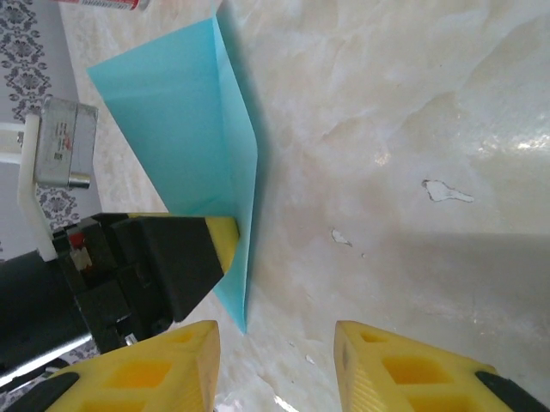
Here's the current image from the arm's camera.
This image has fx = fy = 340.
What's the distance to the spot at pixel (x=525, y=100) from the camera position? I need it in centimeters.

~8.7 centimeters

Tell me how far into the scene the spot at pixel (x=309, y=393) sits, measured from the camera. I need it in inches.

~7.7 inches

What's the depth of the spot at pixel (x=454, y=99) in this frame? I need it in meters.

~0.102 meters

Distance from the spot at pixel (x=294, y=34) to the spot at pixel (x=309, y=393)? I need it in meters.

~0.191 meters

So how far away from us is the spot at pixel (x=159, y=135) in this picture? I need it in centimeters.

~20.3 centimeters

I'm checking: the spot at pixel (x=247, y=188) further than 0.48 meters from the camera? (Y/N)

N

